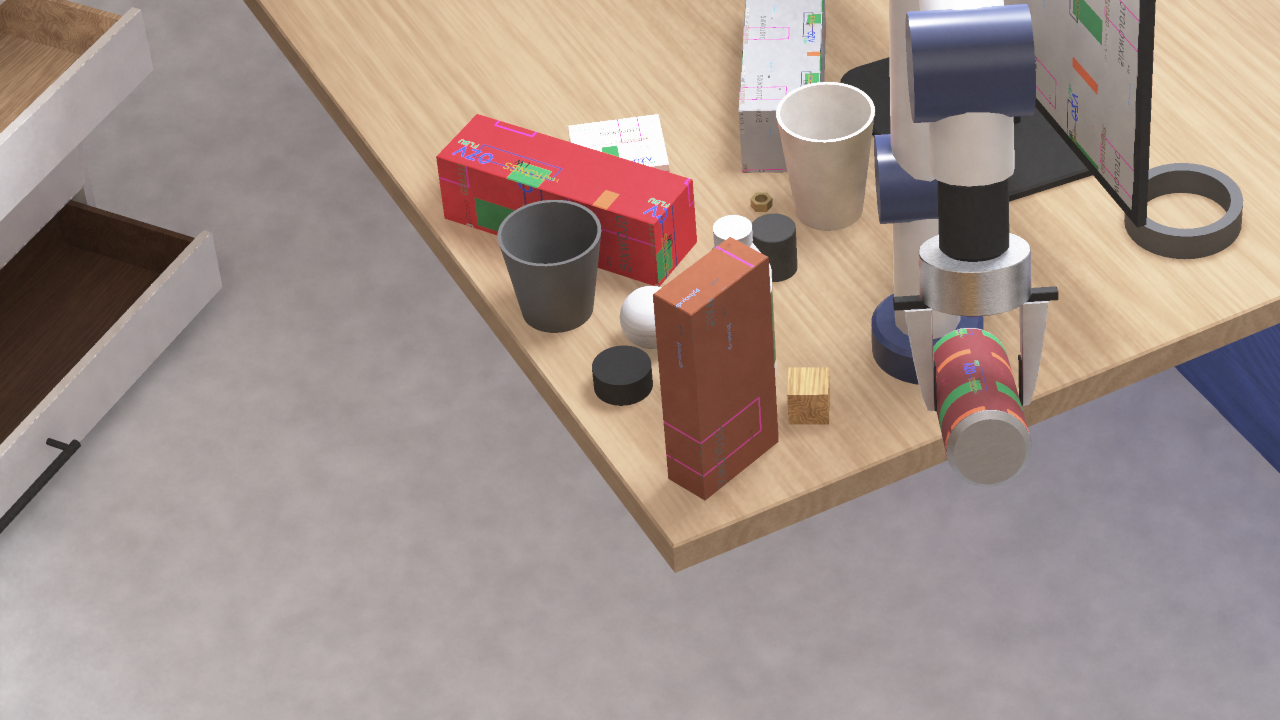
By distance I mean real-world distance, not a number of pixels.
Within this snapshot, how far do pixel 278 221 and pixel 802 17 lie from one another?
1178 millimetres

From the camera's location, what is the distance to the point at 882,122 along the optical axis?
113.82 inches

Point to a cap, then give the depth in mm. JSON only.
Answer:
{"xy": [622, 375], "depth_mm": 2652}

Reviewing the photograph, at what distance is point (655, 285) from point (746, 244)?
0.654 feet

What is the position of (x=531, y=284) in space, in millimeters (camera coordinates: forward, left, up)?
(2688, 86, 60)

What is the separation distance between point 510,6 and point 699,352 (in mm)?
694

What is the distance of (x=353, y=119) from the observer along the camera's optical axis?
2961 millimetres

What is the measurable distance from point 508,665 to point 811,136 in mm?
806

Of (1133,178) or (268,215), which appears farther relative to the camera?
(268,215)

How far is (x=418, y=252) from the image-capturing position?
388.1cm

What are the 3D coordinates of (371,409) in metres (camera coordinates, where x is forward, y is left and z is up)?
(3.685, 0.293, -0.054)

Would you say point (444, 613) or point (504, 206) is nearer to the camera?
point (504, 206)

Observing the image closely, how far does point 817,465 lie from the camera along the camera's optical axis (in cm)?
259.3

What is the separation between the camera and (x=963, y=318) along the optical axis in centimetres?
265.6

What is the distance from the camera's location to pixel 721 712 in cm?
331.8

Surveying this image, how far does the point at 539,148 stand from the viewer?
2802mm

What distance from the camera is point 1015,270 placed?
6.829ft

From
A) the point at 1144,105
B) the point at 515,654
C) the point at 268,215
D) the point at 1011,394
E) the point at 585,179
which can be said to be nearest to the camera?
the point at 1011,394

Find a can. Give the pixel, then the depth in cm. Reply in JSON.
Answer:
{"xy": [979, 409], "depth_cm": 208.4}
